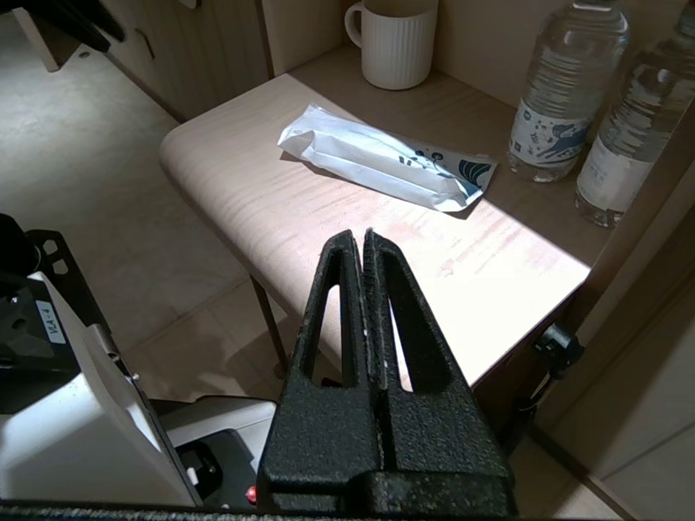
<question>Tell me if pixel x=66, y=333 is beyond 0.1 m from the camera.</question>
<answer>Yes</answer>
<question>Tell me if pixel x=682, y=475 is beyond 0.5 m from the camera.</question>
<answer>Yes</answer>
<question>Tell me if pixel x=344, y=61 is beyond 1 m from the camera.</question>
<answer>No</answer>
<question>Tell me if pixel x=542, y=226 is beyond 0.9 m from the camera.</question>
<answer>No</answer>
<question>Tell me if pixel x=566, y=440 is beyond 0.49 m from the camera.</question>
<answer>Yes</answer>
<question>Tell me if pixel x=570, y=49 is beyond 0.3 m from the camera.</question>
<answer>Yes</answer>
